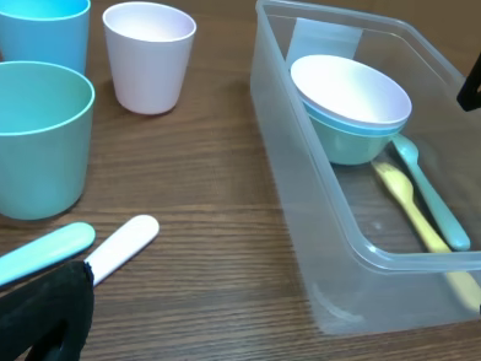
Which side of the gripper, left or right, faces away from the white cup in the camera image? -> right
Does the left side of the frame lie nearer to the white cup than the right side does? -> yes
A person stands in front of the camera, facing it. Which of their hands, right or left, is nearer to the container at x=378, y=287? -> left
